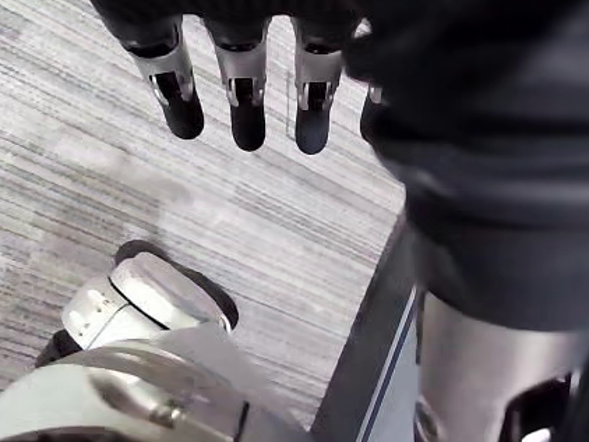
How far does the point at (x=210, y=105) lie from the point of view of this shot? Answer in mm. 600 mm
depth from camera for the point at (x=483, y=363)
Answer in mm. 82 mm
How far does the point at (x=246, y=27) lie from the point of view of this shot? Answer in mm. 118 mm
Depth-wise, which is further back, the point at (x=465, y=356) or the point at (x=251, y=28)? the point at (x=251, y=28)
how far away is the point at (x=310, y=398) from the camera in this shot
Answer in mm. 625 mm
